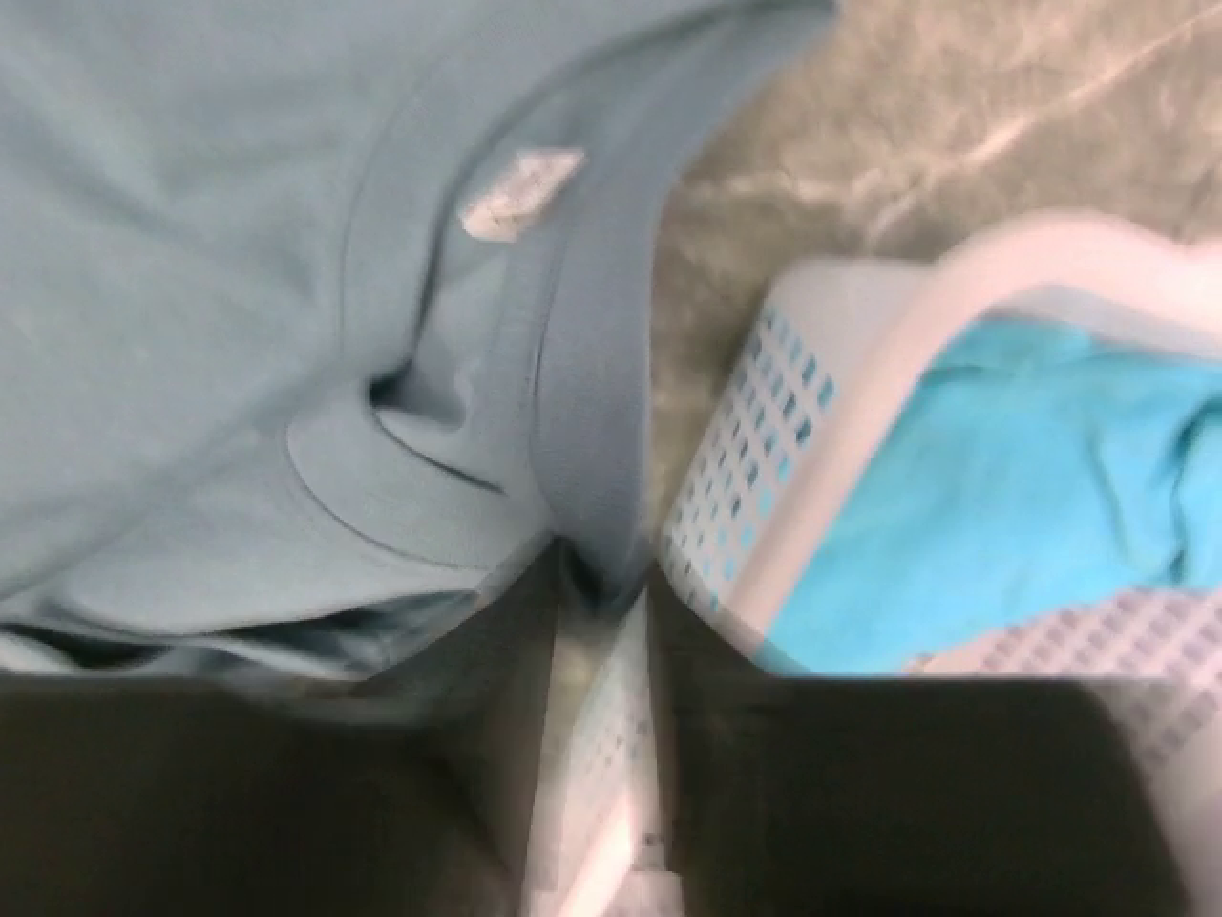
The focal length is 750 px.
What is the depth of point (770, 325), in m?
0.223
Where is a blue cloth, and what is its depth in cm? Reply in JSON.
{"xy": [1045, 472], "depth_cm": 25.8}
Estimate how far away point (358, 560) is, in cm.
22.5
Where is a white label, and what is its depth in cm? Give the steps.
Pixel: (520, 195)
Edge pixels: (480, 238), (562, 150)
Apparent size = sqrt((562 - 480)^2 + (238 - 150)^2) = 120 px
Actual size: about 3.1 cm
Distance from the camera = focal length * actual size / apparent size = 750 * 3.1 / 120 = 19.4 cm
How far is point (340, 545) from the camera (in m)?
0.223
